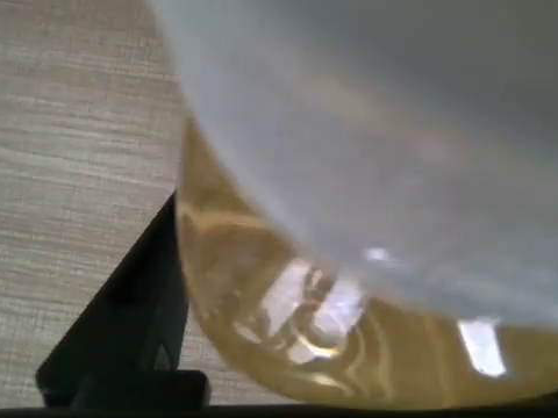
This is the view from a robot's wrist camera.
camera depth of the surface at (167,160):
19.0 centimeters
distance between the surface at (23,355) and the surface at (44,341):
1.1 centimeters
the surface at (159,48) to the surface at (1,131) straight line:
8.8 centimeters
the surface at (33,65) depth:
19.6 centimeters
estimated depth of the surface at (23,355):
17.9 centimeters
the surface at (159,48) range from camera:
19.9 centimeters
the surface at (44,341) depth from viewpoint:
17.9 centimeters
estimated depth of the surface at (7,367):
17.8 centimeters
